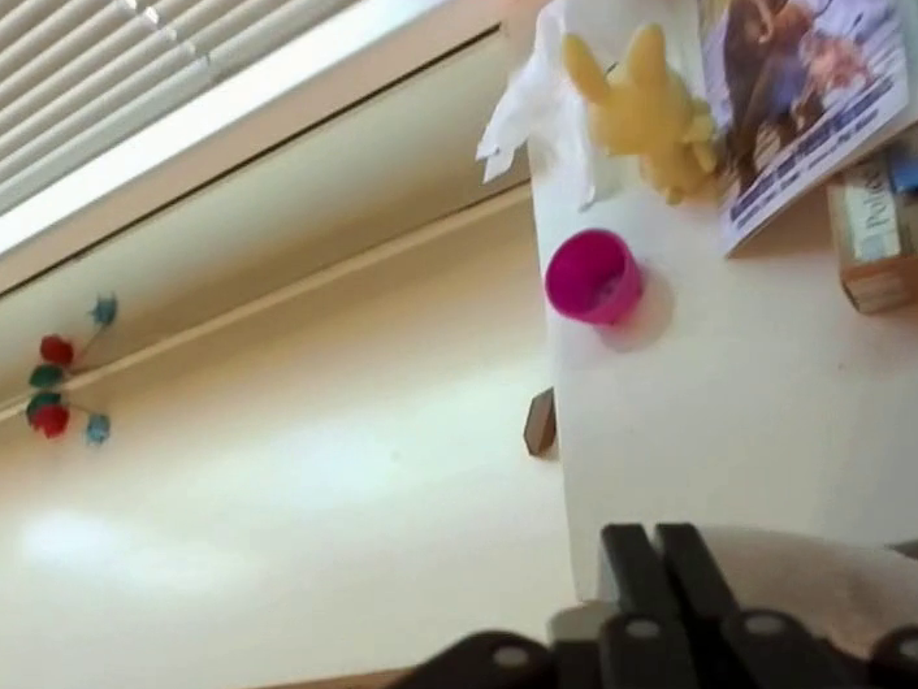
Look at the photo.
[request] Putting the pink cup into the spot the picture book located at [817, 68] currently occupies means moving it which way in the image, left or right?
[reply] right
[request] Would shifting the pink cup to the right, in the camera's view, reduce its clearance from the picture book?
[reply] yes
